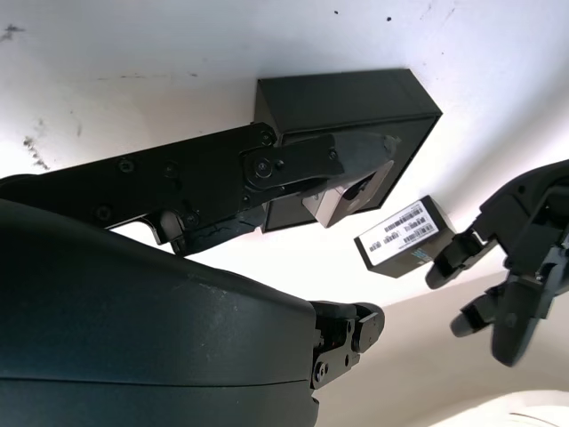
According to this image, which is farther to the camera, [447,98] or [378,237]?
[378,237]

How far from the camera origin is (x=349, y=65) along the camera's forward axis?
0.180 m

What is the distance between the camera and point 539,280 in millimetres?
221

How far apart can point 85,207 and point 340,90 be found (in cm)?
13.3

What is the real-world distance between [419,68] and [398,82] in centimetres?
2.6

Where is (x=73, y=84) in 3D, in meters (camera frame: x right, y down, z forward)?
(-0.090, -0.054, 0.143)

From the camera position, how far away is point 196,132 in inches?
7.21

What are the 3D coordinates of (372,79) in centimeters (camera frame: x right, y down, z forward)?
(4.1, -7.0, 17.9)

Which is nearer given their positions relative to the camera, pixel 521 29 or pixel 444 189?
pixel 521 29

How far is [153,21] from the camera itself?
0.437 feet

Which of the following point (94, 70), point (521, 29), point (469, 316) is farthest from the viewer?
point (469, 316)

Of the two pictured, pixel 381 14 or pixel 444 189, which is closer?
pixel 381 14

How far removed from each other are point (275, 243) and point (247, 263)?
40mm

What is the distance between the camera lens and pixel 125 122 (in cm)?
16.5

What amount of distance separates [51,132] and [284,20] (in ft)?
0.380

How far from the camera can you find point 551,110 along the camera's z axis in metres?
0.276

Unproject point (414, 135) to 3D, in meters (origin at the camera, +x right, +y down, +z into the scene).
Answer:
(0.063, -0.040, 0.178)

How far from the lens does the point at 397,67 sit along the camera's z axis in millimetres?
190

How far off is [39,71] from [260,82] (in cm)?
8.9

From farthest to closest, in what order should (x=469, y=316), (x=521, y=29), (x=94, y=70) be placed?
(x=469, y=316), (x=521, y=29), (x=94, y=70)

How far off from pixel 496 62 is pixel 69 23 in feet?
0.734

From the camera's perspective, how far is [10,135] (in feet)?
0.495

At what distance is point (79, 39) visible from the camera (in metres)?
0.130
